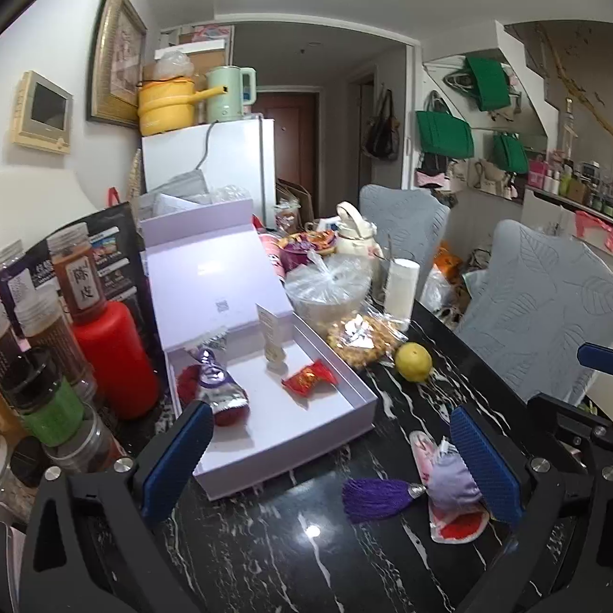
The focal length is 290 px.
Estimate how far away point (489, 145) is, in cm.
187.7
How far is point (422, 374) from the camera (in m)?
0.40
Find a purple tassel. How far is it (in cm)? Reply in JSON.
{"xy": [368, 499], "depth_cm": 26.3}
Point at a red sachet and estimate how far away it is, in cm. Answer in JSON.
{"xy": [302, 382], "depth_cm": 38.0}
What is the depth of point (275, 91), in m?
2.84
